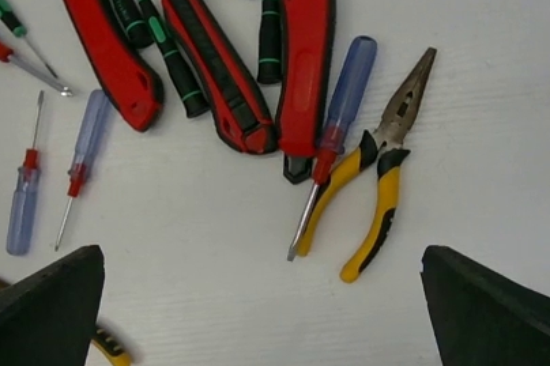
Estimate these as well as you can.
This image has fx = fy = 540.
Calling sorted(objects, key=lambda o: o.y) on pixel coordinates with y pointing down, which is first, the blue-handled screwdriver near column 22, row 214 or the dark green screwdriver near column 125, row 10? the dark green screwdriver
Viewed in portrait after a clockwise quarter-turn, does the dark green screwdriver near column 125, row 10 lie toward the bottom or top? top
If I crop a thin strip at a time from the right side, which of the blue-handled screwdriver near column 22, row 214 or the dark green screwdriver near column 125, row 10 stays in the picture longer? the blue-handled screwdriver
